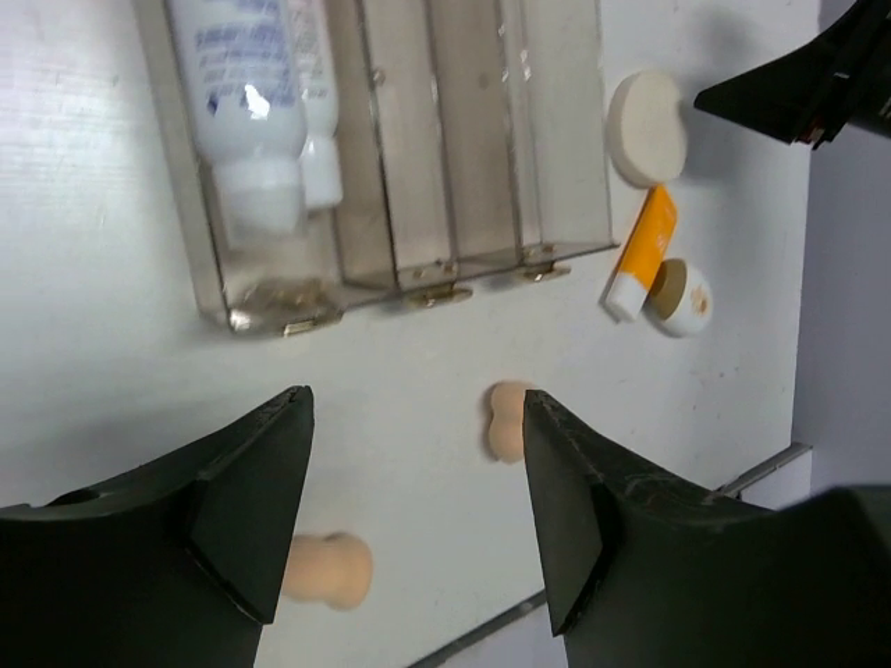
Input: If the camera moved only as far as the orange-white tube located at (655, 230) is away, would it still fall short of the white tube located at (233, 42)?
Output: No
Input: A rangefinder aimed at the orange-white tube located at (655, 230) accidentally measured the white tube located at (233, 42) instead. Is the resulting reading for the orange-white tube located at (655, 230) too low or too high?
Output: Too low
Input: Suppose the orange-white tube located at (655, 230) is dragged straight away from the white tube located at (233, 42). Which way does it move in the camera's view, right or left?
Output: Right
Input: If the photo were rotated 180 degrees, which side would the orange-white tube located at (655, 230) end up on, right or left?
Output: Left
